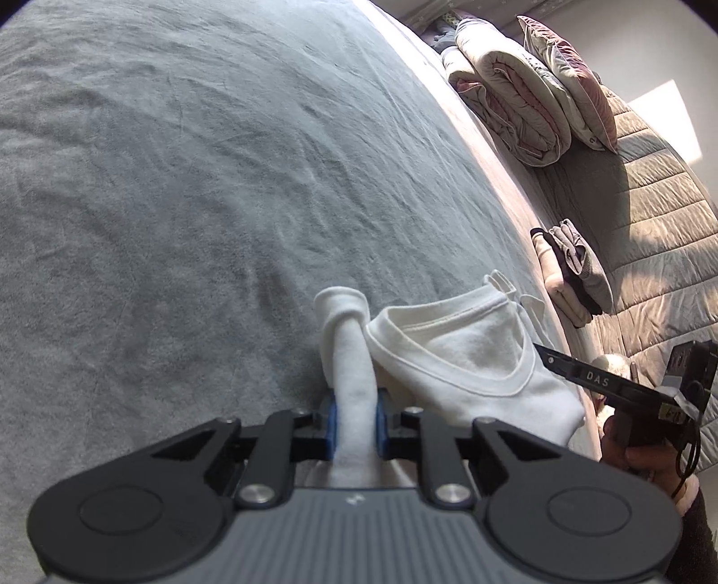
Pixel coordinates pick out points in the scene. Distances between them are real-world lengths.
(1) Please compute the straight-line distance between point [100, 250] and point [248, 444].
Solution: About 110 millimeters.
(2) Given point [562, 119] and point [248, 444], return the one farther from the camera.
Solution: Point [562, 119], I'd say.
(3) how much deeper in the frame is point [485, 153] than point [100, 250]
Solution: Just about 559 millimeters.
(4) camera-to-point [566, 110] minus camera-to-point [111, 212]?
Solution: About 714 millimeters.
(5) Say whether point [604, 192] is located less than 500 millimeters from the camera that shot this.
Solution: no
